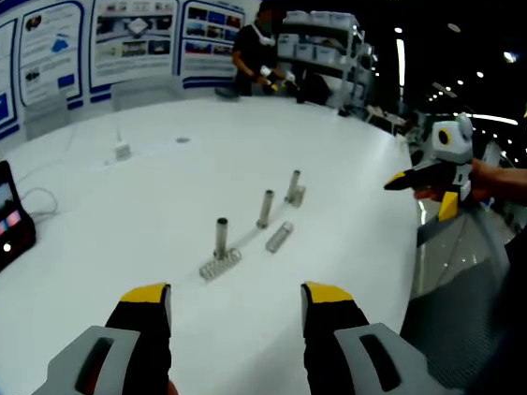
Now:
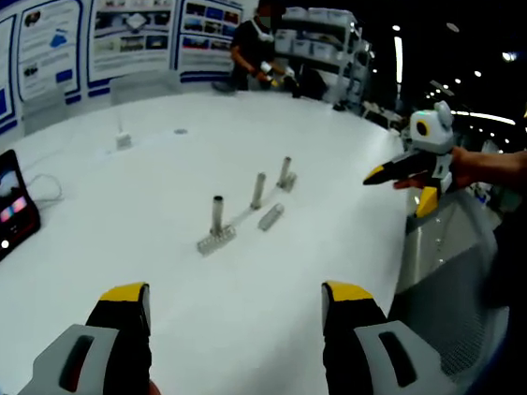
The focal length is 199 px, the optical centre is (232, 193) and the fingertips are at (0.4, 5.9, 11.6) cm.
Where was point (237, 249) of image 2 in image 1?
[243, 273]
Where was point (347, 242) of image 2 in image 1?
[358, 261]
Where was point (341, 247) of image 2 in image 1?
[351, 265]
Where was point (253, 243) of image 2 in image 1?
[260, 266]
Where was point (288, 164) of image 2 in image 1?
[297, 177]
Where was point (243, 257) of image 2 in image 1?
[250, 283]
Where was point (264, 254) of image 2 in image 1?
[272, 278]
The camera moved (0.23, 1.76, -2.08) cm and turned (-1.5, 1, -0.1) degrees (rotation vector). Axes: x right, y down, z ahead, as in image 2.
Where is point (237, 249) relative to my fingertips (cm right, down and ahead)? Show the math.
Same point in image 1: (243, 273)
Lens distortion: too large to triangulate
Estimated depth ≈ 23.8 cm
Right of the camera ≈ 0.6 cm
Down from the camera ≈ 7.0 cm
Offset = (right, down, depth) - fingertips = (0.6, 7.0, 23.8) - (0.4, 5.9, 11.6) = (0.2, 1.1, 12.2) cm
Between the fingers? no
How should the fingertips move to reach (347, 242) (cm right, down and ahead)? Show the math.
Same point in image 1: (358, 261)
Lens distortion: too large to triangulate
Estimated depth ≈ 25.8 cm
Right of the camera ≈ 17.4 cm
Down from the camera ≈ 7.5 cm
Offset = (right, down, depth) - fingertips = (17.4, 7.5, 25.8) - (0.4, 5.9, 11.6) = (17.0, 1.6, 14.2) cm
Between the fingers? no
